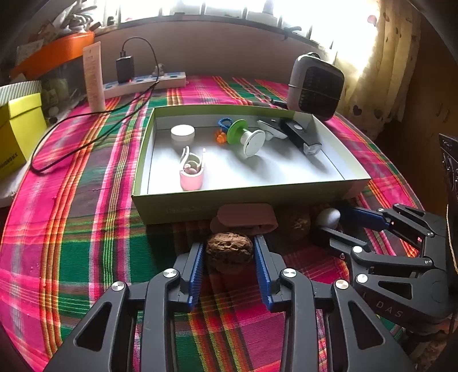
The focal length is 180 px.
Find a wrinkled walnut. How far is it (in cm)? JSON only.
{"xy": [229, 251], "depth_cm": 9.8}
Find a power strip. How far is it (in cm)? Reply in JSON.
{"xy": [171, 79], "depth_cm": 32.3}
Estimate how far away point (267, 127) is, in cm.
20.7
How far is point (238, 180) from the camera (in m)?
0.171
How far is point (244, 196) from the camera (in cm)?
12.3
